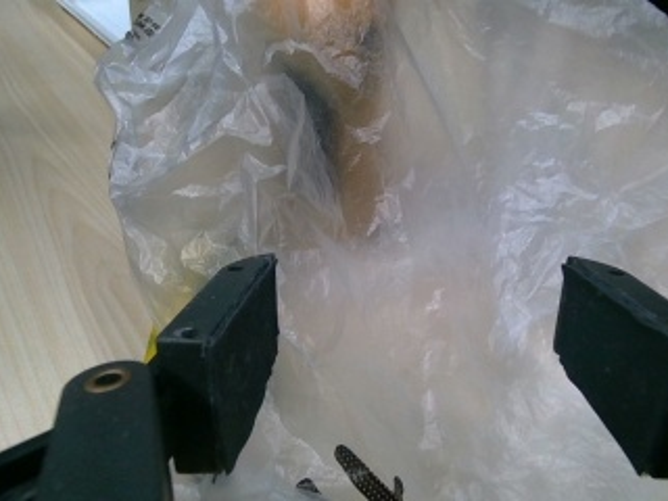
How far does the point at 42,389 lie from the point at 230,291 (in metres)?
0.179

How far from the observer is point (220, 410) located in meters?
0.073

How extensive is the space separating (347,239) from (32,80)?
0.336m

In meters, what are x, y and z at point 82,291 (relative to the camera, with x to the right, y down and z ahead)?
(-0.132, 0.022, 0.251)

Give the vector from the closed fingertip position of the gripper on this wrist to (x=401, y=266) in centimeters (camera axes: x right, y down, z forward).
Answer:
(1.7, 0.2, 12.4)

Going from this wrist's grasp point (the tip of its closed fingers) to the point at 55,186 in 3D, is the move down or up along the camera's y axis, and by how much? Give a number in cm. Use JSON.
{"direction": "up", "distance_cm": 4.8}

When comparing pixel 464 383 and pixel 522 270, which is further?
pixel 522 270

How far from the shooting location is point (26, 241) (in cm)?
27.7

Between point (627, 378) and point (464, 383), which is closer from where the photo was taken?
point (627, 378)

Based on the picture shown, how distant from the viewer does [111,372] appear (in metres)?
0.069

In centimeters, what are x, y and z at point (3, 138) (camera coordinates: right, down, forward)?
(-23.7, -8.1, 34.7)

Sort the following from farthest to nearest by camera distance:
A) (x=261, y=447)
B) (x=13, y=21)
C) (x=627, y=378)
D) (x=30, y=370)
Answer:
(x=13, y=21) > (x=30, y=370) > (x=261, y=447) > (x=627, y=378)

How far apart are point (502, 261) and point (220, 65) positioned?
0.162 metres

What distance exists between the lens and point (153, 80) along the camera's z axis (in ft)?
0.634

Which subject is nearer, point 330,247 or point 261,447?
point 261,447

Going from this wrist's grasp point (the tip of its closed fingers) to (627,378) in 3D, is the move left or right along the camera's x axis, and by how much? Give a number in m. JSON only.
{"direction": "right", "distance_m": 0.033}

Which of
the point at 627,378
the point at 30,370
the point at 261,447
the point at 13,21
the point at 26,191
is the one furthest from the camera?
the point at 13,21

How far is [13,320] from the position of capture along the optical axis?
0.241 meters

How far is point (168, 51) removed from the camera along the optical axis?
193 mm

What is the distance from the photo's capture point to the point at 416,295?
0.226 m

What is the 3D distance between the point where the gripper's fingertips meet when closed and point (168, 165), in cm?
11.9

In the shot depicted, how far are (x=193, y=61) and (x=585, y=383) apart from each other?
0.182 m

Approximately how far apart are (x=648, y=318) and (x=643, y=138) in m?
0.173

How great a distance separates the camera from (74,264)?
264 mm

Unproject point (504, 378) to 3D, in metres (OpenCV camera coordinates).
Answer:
(0.075, 0.057, 0.195)

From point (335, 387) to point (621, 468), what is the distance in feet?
0.390

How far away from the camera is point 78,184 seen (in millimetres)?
308
